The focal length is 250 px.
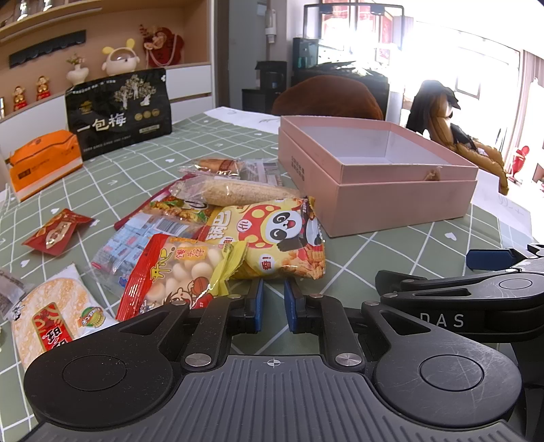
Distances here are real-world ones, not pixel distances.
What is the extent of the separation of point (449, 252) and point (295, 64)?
2365 mm

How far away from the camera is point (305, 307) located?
0.332 feet

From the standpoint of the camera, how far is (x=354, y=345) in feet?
0.216

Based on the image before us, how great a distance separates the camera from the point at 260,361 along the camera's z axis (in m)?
0.060

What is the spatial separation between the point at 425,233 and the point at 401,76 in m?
2.123

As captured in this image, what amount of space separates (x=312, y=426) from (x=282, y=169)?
0.328m

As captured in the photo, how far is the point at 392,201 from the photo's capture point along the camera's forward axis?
207mm

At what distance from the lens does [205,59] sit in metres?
1.231

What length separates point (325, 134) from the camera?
361mm

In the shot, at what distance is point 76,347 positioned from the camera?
0.052m

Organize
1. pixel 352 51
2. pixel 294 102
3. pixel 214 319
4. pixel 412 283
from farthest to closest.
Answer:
pixel 352 51
pixel 294 102
pixel 412 283
pixel 214 319

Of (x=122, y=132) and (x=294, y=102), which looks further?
(x=294, y=102)

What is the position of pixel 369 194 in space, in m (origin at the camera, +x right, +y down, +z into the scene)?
(0.079, -0.024, 0.197)

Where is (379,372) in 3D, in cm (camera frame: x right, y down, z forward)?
(2.7, 3.7, 5.2)

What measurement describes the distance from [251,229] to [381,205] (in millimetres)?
114

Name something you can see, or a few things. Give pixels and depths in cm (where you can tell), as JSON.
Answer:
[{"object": "open pink box", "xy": [401, 204], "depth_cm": 21.3}, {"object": "orange pack", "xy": [44, 163]}, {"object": "rice cracker", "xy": [54, 306]}, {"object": "yellow panda bag", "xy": [282, 238], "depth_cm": 17.4}, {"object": "small red packet", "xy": [58, 231], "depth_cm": 19.3}, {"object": "tall black pouch", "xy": [122, 112], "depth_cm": 43.1}]

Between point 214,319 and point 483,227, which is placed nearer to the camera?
point 214,319

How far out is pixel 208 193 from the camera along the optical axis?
8.87 inches
